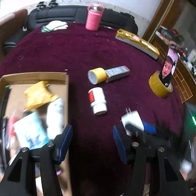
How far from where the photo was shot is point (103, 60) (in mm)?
327

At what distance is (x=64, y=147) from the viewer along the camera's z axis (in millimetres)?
78

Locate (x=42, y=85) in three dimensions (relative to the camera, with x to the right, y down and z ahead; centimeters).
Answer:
(-12.1, -2.8, 17.5)

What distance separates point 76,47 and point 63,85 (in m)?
0.206

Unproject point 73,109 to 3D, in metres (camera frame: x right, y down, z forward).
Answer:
(-0.057, 0.026, 0.207)

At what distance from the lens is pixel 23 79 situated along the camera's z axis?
0.596 ft

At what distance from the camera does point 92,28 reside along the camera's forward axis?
458mm

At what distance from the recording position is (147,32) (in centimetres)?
118.1

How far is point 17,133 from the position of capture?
0.108 meters

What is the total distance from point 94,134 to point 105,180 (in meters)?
0.112

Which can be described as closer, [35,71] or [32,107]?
[32,107]

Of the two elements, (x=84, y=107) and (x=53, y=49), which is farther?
(x=53, y=49)

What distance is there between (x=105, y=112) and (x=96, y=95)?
5.2 centimetres

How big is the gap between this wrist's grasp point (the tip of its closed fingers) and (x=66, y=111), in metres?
0.061

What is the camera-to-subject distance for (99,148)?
0.178 metres

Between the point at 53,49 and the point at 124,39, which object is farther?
the point at 124,39

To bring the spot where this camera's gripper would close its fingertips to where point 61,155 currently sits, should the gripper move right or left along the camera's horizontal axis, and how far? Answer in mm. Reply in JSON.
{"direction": "left", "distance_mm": 24}

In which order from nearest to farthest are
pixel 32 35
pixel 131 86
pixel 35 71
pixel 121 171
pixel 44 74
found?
pixel 121 171 → pixel 44 74 → pixel 35 71 → pixel 131 86 → pixel 32 35

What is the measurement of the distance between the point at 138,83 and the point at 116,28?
1418 millimetres

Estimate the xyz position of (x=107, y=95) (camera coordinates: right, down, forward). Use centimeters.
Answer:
(2.6, -0.6, 25.1)

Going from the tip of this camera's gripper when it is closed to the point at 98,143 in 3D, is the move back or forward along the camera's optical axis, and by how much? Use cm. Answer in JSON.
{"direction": "forward", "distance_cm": 5.4}

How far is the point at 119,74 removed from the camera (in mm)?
274

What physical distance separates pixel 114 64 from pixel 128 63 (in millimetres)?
76

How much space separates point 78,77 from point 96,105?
0.357 feet

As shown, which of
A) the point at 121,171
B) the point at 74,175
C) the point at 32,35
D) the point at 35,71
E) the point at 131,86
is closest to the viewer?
the point at 74,175

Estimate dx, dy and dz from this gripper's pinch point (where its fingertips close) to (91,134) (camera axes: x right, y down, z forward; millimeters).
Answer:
(-6, 40, 59)

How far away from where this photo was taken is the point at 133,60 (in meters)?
0.389
